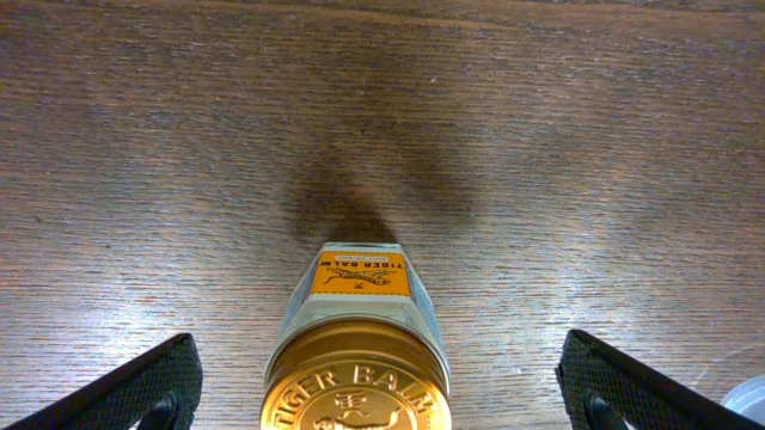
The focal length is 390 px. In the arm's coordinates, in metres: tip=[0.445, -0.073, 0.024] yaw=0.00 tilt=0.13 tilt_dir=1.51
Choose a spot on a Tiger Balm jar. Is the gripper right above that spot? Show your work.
Tiger Balm jar: at (356, 370)
Spot straight below the gripper: (379, 353)
Offset right in the picture ≈ -0.004 m
Offset up in the picture ≈ 0.011 m, after correcting for the viewing angle (in raw pixels, the point is below the landing spot)
Picture right, in the arm's axes = (cos(yaw), sin(yaw)) = (cos(0.00), sin(0.00)) = (1.000, 0.000)
Picture up, in the arm's axes = (-sin(yaw), cos(yaw)) = (0.000, 1.000)
Move = offset right × picture right + offset up × picture up = -0.004 × (1.000, 0.000) + 0.011 × (0.000, 1.000) = (-0.004, 0.011) m
Target = tip + move = (0.445, -0.073) + (-0.004, 0.011) = (0.441, -0.062) m
Distance to move = √((-0.004)² + 0.011²) = 0.012 m
Lined up (within 0.02 m)? 0.012 < 0.02, so yes
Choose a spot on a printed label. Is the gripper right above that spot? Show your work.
Printed label: at (354, 272)
Spot straight below the gripper: (379, 353)
Offset right in the picture ≈ -0.006 m
Offset up in the picture ≈ 0.017 m
Picture right, in the arm's axes = (cos(yaw), sin(yaw)) = (cos(0.00), sin(0.00)) = (1.000, 0.000)
Picture up, in the arm's axes = (-sin(yaw), cos(yaw)) = (0.000, 1.000)
Move = offset right × picture right + offset up × picture up = -0.006 × (1.000, 0.000) + 0.017 × (0.000, 1.000) = (-0.006, 0.017) m
Target = tip + move = (0.445, -0.073) + (-0.006, 0.017) = (0.439, -0.056) m
Distance to move = √((-0.006)² + 0.017²) = 0.018 m
Lined up (within 0.02 m)? 0.018 < 0.02, so yes
